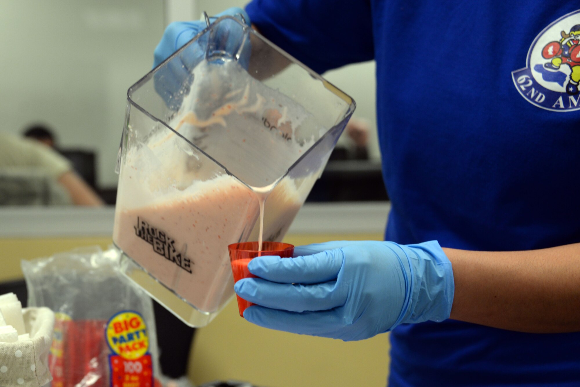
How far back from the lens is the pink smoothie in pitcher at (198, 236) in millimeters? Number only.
582

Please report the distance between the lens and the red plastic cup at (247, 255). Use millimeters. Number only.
541

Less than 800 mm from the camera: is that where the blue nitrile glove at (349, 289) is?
yep

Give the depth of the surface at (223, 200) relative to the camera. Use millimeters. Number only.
566

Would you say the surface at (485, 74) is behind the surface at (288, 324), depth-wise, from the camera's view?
yep

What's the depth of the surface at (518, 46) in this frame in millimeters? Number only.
639

